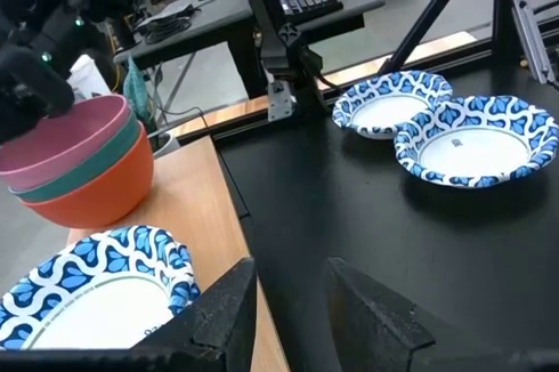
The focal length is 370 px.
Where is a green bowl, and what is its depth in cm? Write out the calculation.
Position in the image: (119, 144)
Opposite edges: (23, 200), (139, 128)
Span in pixels = √((139 − 23)² + (200 − 128)²) = 137 px
Actual span ≈ 13.1 cm
Depth = focal length × actual span / span in pixels = 370 × 13.1 / 137 = 35.4 cm
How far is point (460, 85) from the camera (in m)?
0.65
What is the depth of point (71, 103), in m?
0.33
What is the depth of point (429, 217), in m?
0.46
